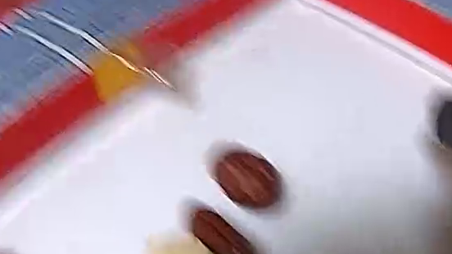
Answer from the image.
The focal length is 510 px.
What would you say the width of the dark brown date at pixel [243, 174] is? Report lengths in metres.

0.025

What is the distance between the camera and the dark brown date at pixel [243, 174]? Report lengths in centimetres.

17.5

